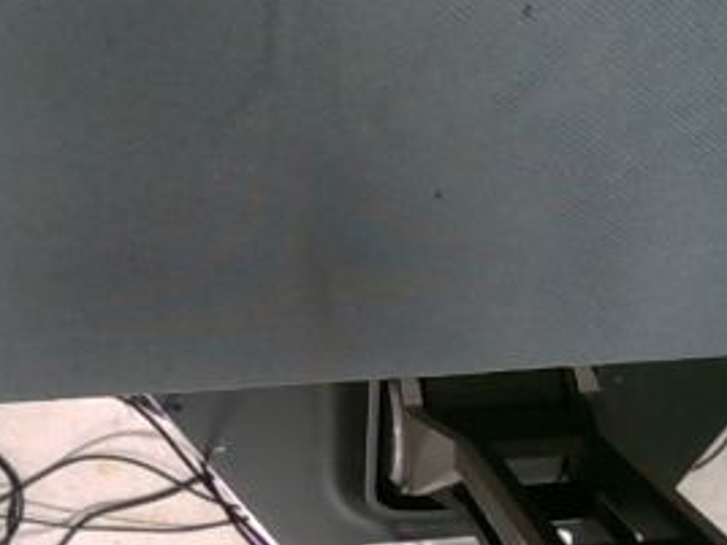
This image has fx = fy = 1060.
> Determine whether point column 511, row 459 is positioned farther from the camera than point column 326, row 234.
A) Yes
B) No
A
> Determine whether point column 514, row 307 is positioned farther from the camera than point column 31, row 543.
A) No
B) Yes
A
> Give the depth of point column 256, row 294 relative to the camera.
A) 21.4 centimetres
B) 46.0 centimetres
C) 67.4 centimetres
D) 31.4 centimetres
A
> what depth is point column 394, row 93 at
A) 10.2 centimetres
B) 20.1 centimetres
B
> Checking: how far is point column 511, row 459 from point column 394, row 93?
A) 6.4 centimetres
B) 13.9 centimetres
C) 30.3 centimetres
D) 66.0 centimetres
D
> In this picture, how far from the camera is point column 345, row 280?
A) 140.1 centimetres
B) 75.2 centimetres
C) 21.7 centimetres
D) 40.4 centimetres
C
> Point column 326, row 234 to point column 345, row 280, how far?
1.1 centimetres.
> Estimate how far point column 256, row 294 lies from point column 514, row 307 in the physical scene.
A) 20.6 centimetres
B) 5.4 centimetres
C) 10.6 centimetres
B
